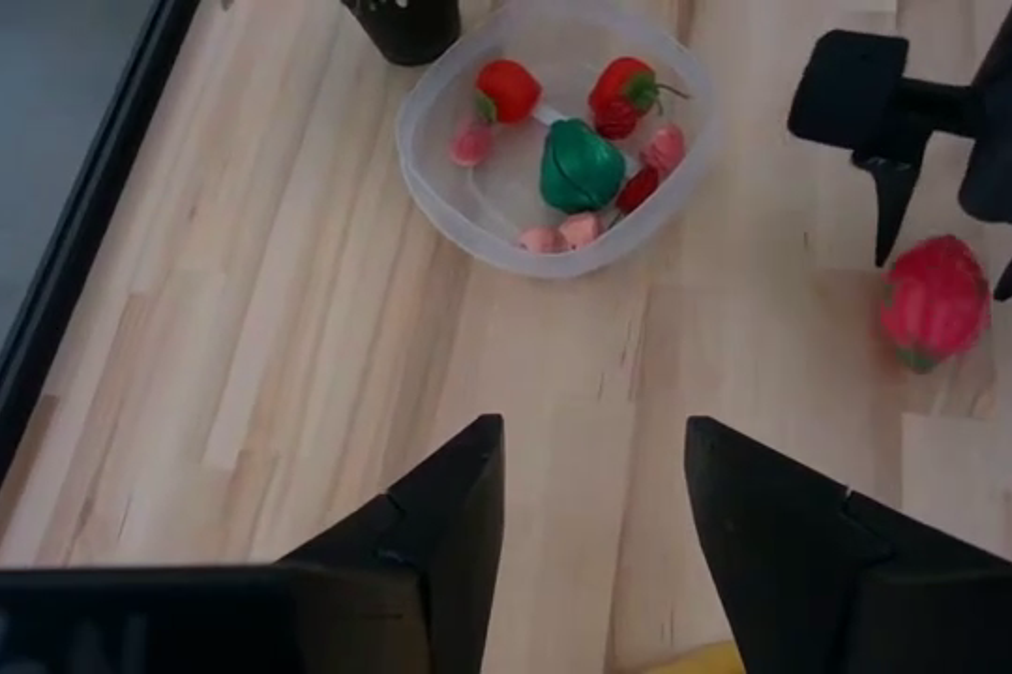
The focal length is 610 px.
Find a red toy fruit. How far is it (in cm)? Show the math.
Pixel: (937, 300)
Edge pixels: (908, 252), (960, 351)
Span in the image = sqrt((960 - 908)**2 + (351 - 252)**2) = 112 px
Physical span ~ 5.5 cm
Distance = focal length * physical span / span in the image = 610 * 5.5 / 112 = 30.0 cm
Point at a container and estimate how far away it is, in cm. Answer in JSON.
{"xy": [563, 36], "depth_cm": 41.1}
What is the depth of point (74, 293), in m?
0.41
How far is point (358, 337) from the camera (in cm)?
37.8
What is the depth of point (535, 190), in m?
0.39
